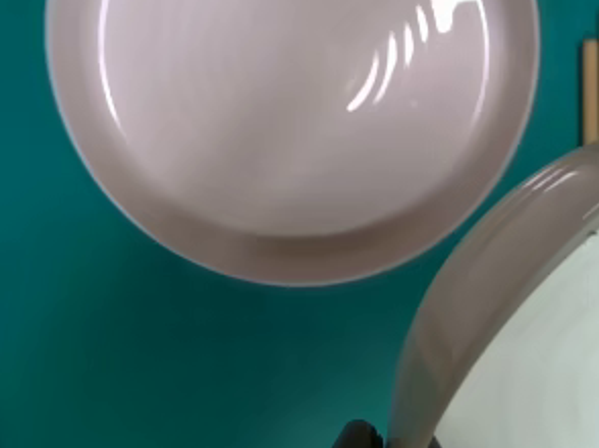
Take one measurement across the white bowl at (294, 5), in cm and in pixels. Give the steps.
Actual size ≈ 18.9 cm
Edges: (49, 68), (536, 68)
Size in pixels = 536 - 49 = 487 px
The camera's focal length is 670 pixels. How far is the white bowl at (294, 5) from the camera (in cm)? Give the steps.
Depth = focal length × actual size / size in pixels = 670 × 18.9 / 487 = 26.0 cm
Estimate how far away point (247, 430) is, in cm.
29.8
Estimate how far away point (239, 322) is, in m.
0.29
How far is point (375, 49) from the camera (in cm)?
27.1
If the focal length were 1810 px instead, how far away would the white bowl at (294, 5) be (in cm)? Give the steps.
Depth = focal length × actual size / size in pixels = 1810 × 18.9 / 487 = 70.2 cm
